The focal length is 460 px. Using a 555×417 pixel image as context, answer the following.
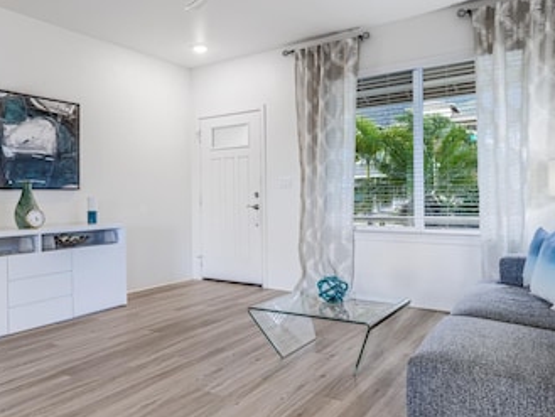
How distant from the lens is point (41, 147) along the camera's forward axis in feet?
13.4

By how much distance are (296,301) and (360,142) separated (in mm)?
2223

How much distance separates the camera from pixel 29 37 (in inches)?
158

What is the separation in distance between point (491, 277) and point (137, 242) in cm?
352

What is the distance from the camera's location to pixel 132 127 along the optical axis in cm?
506

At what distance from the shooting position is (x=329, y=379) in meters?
2.76

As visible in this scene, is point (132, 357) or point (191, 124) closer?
point (132, 357)

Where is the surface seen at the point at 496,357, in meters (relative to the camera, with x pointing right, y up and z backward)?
(0.85, -0.58, -1.92)

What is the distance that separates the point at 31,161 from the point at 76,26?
1.39 metres

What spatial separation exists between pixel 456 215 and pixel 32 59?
4145 millimetres

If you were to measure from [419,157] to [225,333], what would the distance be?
246 centimetres

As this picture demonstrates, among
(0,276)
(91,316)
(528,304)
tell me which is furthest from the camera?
(91,316)

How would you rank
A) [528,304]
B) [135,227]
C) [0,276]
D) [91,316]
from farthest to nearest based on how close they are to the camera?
[135,227]
[91,316]
[0,276]
[528,304]

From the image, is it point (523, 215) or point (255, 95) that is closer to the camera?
point (523, 215)

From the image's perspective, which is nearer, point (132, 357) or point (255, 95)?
point (132, 357)

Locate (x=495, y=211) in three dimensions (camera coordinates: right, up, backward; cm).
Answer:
(177, -2, -400)

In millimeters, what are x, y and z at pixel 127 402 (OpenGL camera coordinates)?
(-798, -1018, -2383)

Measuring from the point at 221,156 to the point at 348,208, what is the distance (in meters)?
1.80

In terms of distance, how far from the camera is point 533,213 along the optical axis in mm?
3930

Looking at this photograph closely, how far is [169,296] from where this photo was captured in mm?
4903

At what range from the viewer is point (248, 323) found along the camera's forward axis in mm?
3868

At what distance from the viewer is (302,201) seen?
195 inches

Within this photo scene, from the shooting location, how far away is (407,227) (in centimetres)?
460
